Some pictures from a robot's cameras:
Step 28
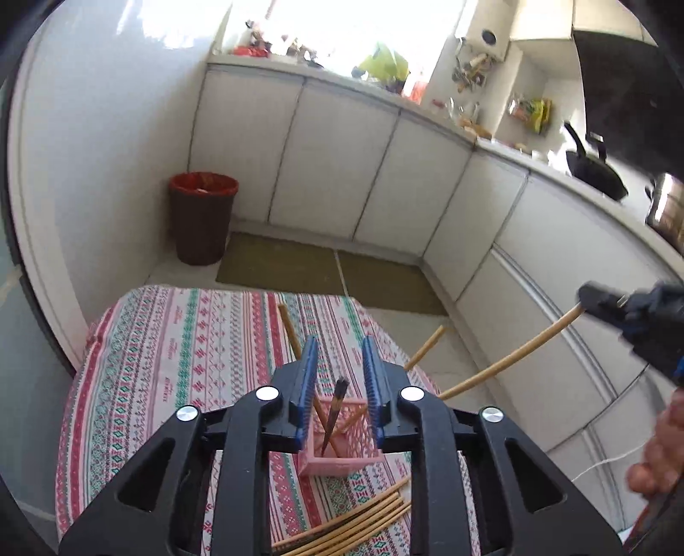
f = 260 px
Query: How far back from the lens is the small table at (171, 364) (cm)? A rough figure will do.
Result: around 31 cm
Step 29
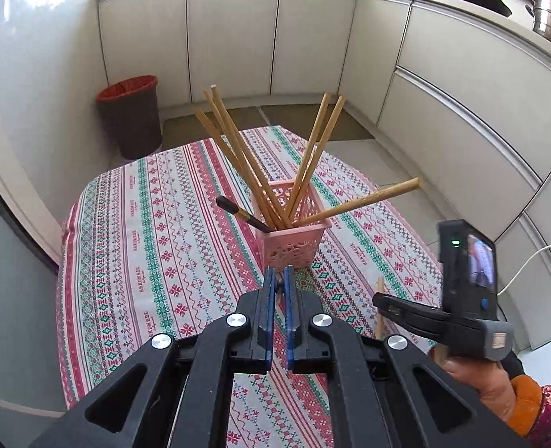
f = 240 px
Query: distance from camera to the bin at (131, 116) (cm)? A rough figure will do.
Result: around 71 cm
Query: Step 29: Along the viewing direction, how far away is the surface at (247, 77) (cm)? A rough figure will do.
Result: around 100 cm
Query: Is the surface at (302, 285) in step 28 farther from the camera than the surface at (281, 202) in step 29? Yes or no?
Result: yes
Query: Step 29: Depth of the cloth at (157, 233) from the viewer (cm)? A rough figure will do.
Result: around 34 cm
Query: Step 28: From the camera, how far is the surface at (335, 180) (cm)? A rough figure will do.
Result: around 105 cm
